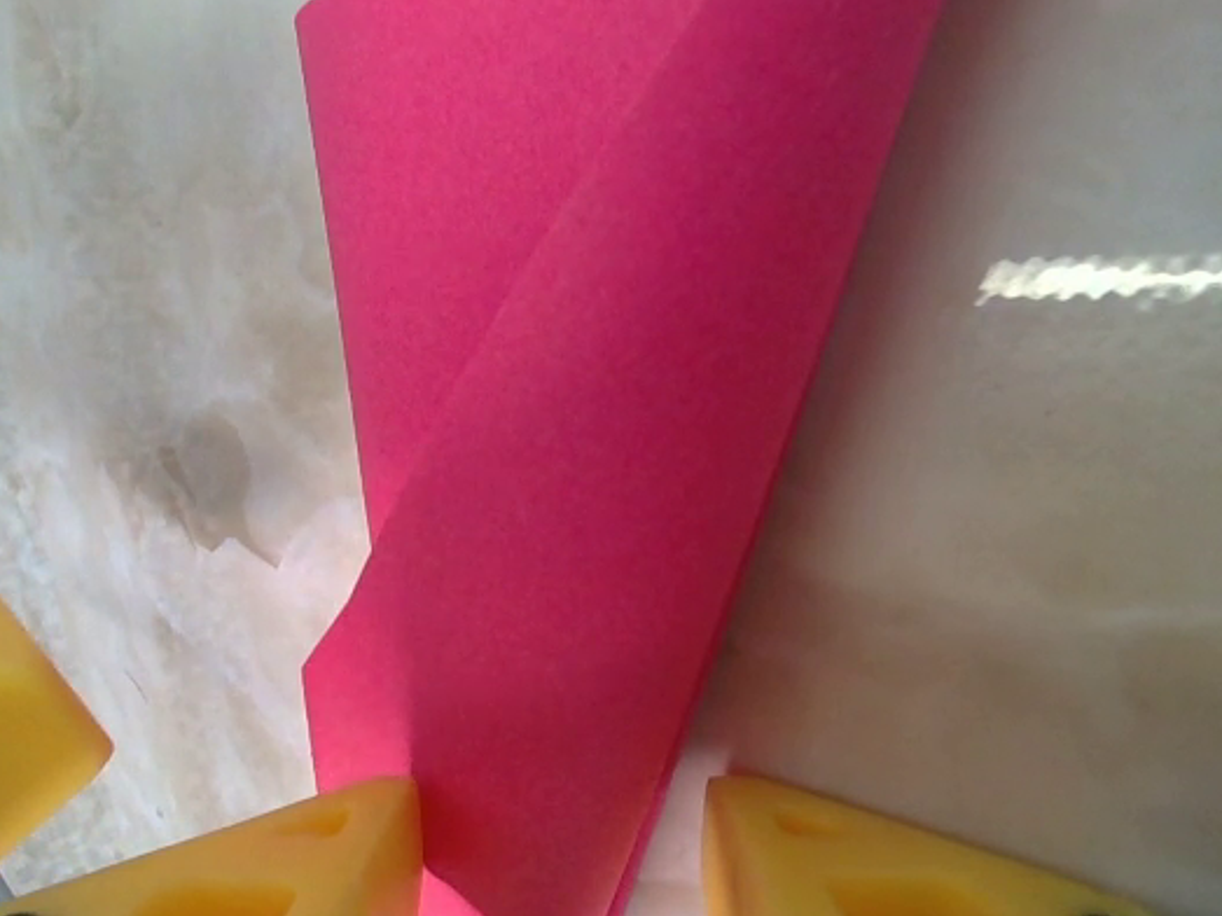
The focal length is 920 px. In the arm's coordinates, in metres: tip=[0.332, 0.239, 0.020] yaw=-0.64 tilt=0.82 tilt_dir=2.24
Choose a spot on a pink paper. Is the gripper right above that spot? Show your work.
Pink paper: at (608, 122)
Spot straight below the gripper: (588, 805)
Error right in the image ≈ 0.001 m
Error up in the image ≈ 0.067 m
Image right, in the arm's axes = (cos(yaw), sin(yaw)) = (cos(-0.64), sin(-0.64)) = (0.802, -0.597)
Image up, in the arm's axes = (-sin(yaw), cos(yaw)) = (0.597, 0.802)
Move = error right × image right + error up × image up = 0.001 × (0.802, -0.597) + 0.067 × (0.597, 0.802) = (0.041, 0.053) m
New position = tip + move = (0.332, 0.239) + (0.041, 0.053) = (0.373, 0.292) m
Length of the move = √(0.041² + 0.053²) = 0.067 m
Lined up (within 0.02 m)? 0.067 ≥ 0.02, so no
